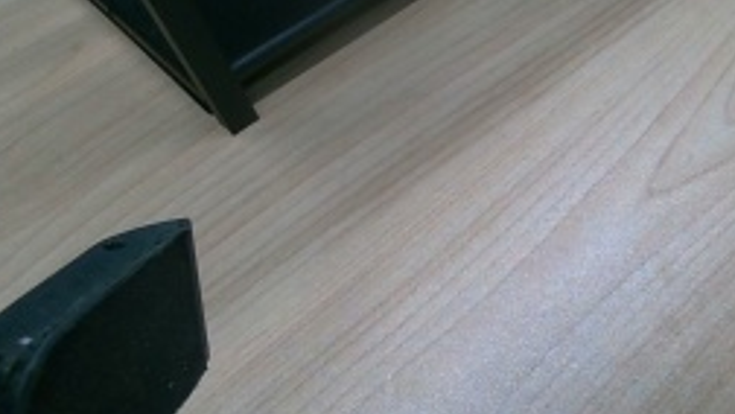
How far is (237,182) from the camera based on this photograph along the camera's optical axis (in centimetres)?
17.1

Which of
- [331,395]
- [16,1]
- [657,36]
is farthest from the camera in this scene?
[16,1]

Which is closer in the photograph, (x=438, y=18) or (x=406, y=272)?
(x=406, y=272)

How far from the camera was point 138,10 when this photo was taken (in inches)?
8.60

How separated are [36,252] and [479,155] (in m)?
0.114

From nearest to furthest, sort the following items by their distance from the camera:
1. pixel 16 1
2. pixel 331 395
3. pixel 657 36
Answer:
pixel 331 395 → pixel 657 36 → pixel 16 1

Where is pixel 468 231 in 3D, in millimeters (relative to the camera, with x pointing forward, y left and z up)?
(138, -22, -5)

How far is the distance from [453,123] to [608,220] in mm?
51

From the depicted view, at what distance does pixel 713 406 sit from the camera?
0.097 metres

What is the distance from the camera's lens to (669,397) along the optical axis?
0.101 metres

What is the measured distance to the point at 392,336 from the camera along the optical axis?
4.95 inches

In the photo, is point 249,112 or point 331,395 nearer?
point 331,395

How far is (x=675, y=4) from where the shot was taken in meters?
0.173

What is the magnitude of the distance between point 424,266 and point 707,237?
58 mm

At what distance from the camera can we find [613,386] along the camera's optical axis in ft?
0.344

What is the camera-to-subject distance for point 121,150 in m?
0.192

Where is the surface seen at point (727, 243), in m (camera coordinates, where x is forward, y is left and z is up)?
(0.117, -0.071, -0.007)

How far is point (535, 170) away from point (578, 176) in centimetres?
1.0

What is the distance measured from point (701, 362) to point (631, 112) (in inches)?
2.70

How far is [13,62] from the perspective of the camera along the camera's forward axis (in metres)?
0.246

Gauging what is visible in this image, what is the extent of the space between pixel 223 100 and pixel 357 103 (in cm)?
3.6

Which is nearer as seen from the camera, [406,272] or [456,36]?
[406,272]

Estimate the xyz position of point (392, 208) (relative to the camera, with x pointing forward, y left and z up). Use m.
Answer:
(0.149, -0.006, 0.000)
